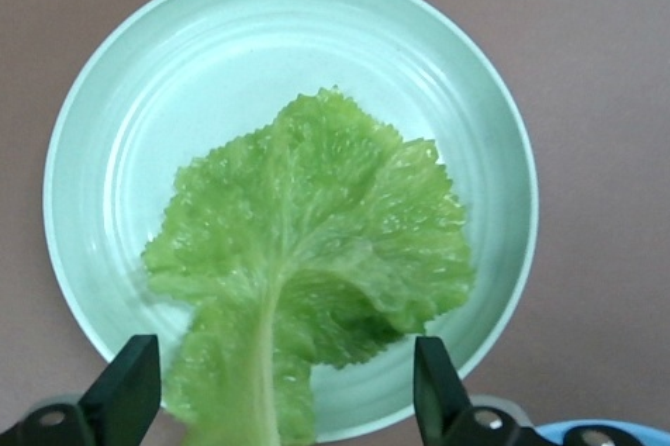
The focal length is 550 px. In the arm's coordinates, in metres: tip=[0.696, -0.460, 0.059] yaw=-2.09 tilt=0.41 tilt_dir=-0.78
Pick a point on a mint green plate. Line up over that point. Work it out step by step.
Mint green plate: pixel (204, 65)
Where the gripper would land: (282, 371)
Offset right in the image: about -0.034 m
Offset up in the image: about 0.129 m
Image right, in the arm's axes = (cos(yaw), sin(yaw)) = (cos(-2.09), sin(-2.09)) = (-0.496, -0.868)
Image up, in the arm's axes = (-sin(yaw), cos(yaw)) = (0.868, -0.496)
Move = offset right * image right + offset up * image up = -0.034 * (-0.496, -0.868) + 0.129 * (0.868, -0.496) = (0.129, -0.034) m
Target = tip + move = (0.696, -0.460) + (0.129, -0.034) = (0.825, -0.494) m
Length of the move = sqrt(0.129^2 + (-0.034)^2) = 0.133 m
Lined up before moving (within 0.02 m)? 0.133 >= 0.02, so no
